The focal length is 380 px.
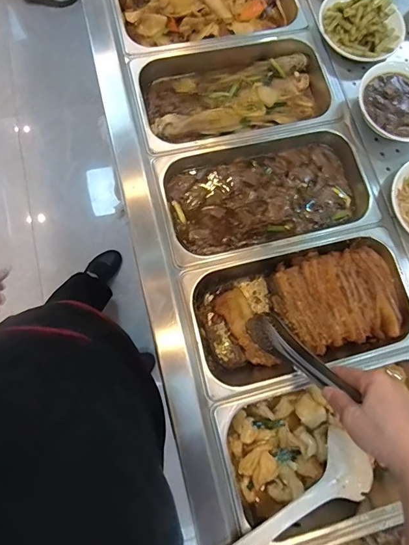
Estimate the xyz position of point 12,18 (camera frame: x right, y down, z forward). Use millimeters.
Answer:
(-804, -1058, 1415)

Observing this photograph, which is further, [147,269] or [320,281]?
[320,281]

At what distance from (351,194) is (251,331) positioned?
267mm

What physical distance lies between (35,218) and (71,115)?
1.485ft

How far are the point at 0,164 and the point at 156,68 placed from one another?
3.687ft

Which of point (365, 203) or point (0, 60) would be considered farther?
point (0, 60)

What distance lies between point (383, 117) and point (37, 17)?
5.042 ft

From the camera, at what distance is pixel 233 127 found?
590 mm

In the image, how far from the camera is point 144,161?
55.0 cm

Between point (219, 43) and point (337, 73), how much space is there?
0.204 metres

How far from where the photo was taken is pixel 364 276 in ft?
1.898

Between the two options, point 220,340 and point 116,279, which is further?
point 116,279

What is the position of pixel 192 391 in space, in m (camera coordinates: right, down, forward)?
(-0.017, 0.150, 0.517)

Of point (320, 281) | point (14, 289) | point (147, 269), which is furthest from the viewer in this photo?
point (14, 289)

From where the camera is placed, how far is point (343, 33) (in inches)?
23.04

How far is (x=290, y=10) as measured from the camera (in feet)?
2.051

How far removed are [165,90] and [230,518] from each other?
616 millimetres

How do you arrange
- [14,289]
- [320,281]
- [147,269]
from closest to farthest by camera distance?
1. [147,269]
2. [320,281]
3. [14,289]

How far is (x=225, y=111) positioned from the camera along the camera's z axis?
23.66 inches

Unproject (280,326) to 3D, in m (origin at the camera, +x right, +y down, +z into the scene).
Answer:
(0.107, 0.074, 0.563)

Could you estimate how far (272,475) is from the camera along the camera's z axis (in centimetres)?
55.6

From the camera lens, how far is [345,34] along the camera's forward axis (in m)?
0.585

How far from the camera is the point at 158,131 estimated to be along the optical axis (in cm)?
56.9
